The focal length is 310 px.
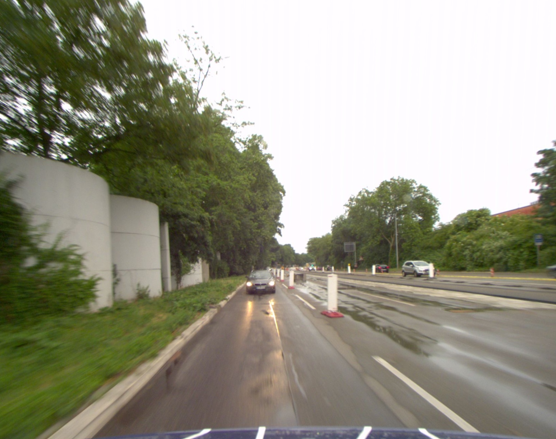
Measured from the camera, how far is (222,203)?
111 ft

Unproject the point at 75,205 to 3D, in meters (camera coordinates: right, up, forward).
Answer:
(-5.77, 0.36, 8.76)

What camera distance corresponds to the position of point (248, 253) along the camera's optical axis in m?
53.5

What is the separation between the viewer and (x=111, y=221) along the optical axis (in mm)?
12108

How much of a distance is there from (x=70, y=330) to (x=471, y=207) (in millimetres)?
48565

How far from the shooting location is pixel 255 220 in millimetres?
54446

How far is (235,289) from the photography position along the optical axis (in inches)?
781

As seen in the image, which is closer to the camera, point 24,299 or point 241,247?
point 24,299

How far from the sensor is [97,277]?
9.24 meters

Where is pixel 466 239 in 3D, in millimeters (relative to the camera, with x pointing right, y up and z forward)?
(22276, -2563, 38389)

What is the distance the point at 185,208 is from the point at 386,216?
189 ft

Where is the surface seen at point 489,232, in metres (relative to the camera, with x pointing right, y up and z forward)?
(24.63, -1.72, 38.22)

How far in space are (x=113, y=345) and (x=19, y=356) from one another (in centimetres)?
157

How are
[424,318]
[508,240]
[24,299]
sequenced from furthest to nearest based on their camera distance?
[508,240], [424,318], [24,299]

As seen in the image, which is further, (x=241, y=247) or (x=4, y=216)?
(x=241, y=247)

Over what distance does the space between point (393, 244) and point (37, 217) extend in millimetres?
61782

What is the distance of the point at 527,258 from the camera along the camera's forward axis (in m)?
29.6

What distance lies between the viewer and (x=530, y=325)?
7.41 m

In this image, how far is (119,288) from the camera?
11.8 m

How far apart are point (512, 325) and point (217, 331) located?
23.8 feet

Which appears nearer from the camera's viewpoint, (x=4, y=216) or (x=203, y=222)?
(x=4, y=216)

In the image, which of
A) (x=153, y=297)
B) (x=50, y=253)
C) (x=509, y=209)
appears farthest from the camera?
(x=509, y=209)

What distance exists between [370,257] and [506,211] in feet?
109
